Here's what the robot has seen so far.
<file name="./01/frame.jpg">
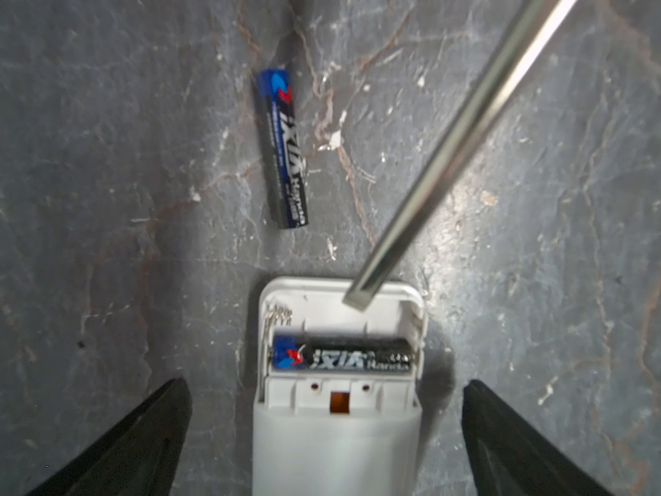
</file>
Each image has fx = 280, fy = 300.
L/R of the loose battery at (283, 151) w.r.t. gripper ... left
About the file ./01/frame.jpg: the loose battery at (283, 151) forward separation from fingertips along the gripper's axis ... 2.1 centimeters
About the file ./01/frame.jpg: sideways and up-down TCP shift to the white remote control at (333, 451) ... 0.4 centimeters to the right, then 0.6 centimeters down
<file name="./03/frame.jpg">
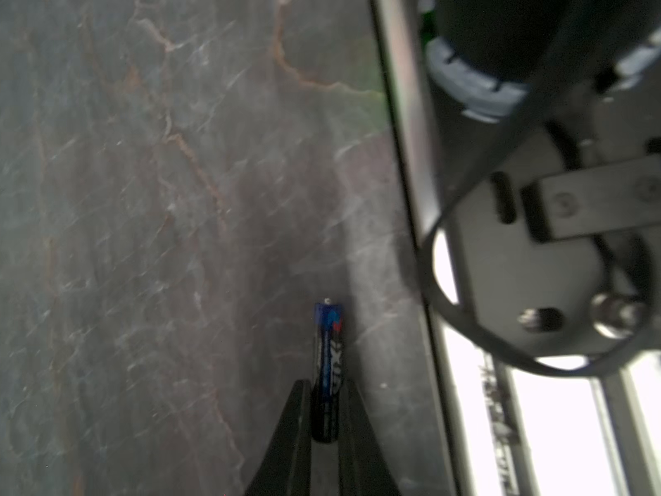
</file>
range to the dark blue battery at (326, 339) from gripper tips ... 1.8 centimeters
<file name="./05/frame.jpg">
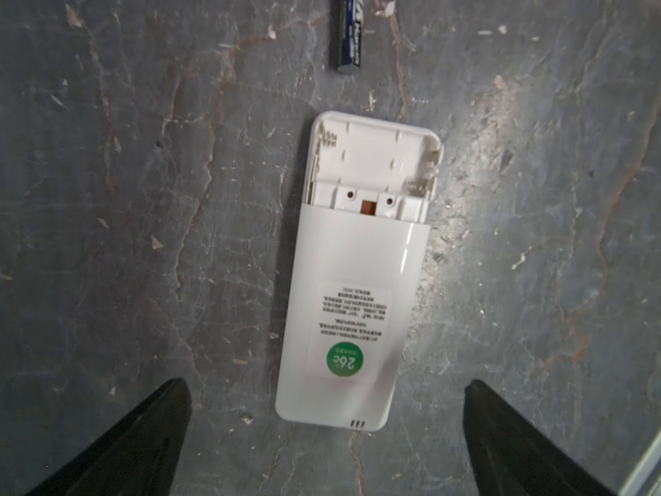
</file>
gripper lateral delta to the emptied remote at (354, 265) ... 1.4 centimeters to the right
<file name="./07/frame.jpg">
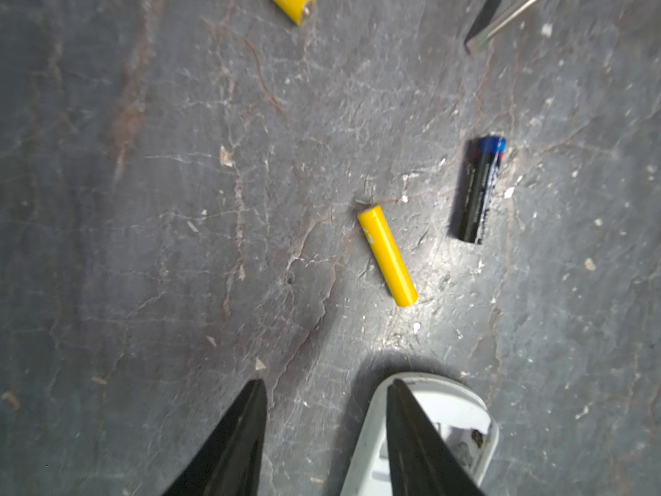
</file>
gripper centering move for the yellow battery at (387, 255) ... 2.9 centimeters to the right, then 3.0 centimeters up
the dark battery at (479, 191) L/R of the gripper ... right
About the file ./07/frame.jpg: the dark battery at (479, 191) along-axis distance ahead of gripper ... 5.0 centimeters
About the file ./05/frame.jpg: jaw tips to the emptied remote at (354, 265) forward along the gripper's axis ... 3.5 centimeters
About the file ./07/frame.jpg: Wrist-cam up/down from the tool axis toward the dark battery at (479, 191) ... up
